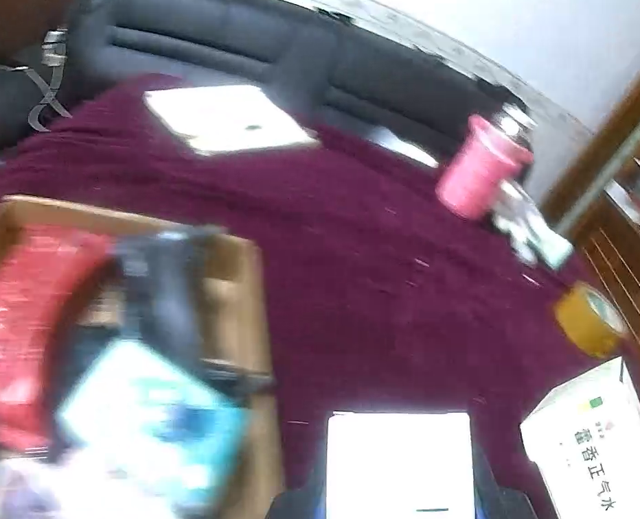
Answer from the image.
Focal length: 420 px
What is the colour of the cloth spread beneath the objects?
Dark purple
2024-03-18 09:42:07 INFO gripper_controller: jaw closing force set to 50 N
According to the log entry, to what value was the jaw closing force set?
50 N
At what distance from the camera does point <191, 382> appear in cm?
Its depth is about 19.0 cm.
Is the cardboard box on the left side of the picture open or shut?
Open
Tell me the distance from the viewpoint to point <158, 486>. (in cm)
It's about 14.8 cm away.
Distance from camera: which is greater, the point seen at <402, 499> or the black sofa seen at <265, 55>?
The black sofa is farther.
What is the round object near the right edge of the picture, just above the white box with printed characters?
A roll of tape
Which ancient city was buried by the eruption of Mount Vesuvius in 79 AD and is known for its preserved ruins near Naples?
Pompeii
